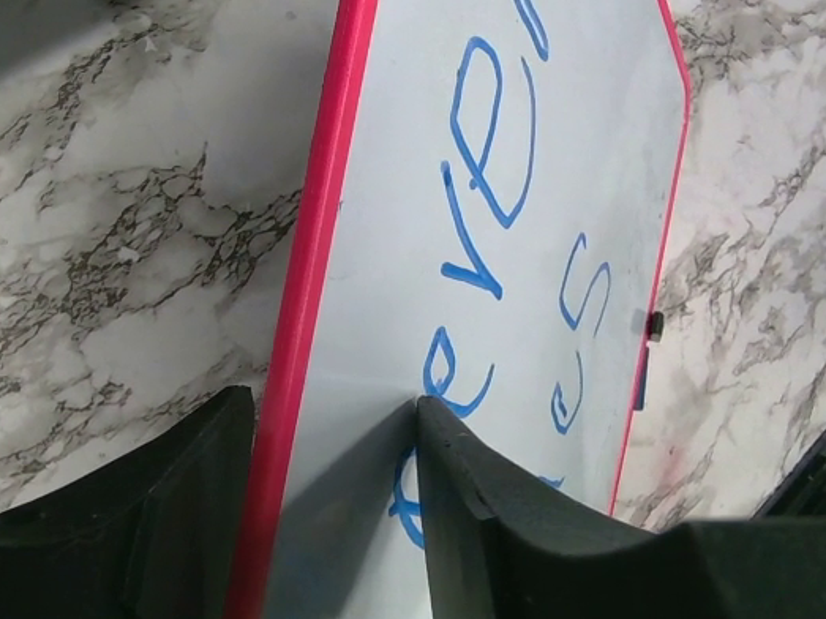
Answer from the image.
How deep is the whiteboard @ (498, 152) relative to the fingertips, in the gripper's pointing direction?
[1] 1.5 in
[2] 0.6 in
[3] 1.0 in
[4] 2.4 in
4
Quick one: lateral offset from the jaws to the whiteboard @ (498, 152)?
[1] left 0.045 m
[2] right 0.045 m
2
